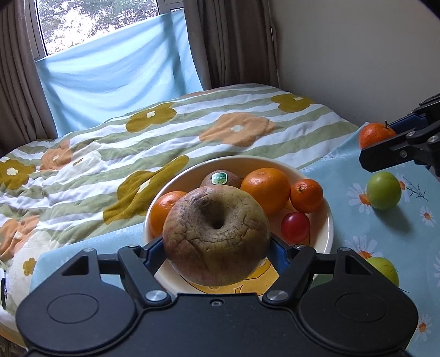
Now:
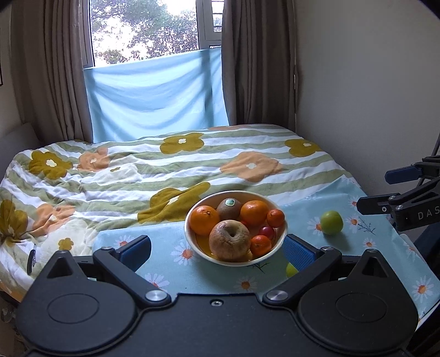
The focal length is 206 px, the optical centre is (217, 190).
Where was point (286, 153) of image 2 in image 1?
[275, 109]
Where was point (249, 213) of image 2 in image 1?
[258, 192]
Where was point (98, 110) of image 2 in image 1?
[57, 102]
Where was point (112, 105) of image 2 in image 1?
[71, 93]
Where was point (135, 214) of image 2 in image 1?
[101, 213]
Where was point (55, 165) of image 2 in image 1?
[16, 172]
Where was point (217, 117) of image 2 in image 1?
[189, 84]
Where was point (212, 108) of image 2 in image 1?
[182, 75]
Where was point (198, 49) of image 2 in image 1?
[158, 14]
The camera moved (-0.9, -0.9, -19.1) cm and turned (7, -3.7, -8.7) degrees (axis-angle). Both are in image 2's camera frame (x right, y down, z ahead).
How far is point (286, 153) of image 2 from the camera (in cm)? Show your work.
Match in image 1: (275, 109)
Lens distortion: too large to triangulate
Depth ≈ 106.5 cm
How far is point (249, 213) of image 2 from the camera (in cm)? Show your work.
Match in image 1: (258, 192)
Lens distortion: small
With the camera's turn undone = (258, 192) rotated by (-7, 3.7, 8.7) degrees = (270, 225)
Shift in x = 270 - 249 = 21 px
Pixels from centre = 270 - 217 = 53 px
Depth = (focal length × move right - pixels from centre × move ahead) / shift = (206 × (-0.9) - 53 × (-19.1)) / 21 = (-185.4 - (-1012.3)) / 21 = 826.9 / 21 = 39.4 cm
